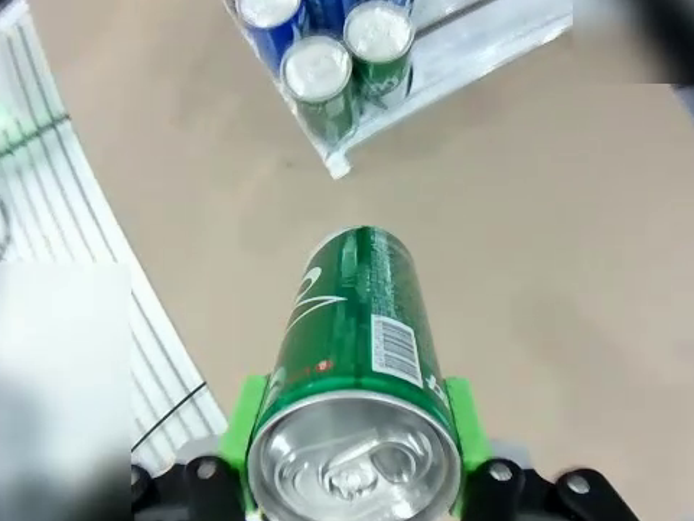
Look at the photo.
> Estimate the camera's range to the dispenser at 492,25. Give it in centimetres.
48.8
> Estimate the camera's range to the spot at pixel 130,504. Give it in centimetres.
9.2
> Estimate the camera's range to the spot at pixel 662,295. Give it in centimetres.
46.4
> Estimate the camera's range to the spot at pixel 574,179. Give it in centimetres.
47.8
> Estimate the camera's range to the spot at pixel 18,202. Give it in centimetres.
66.8
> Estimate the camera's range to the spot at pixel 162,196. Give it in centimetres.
51.2
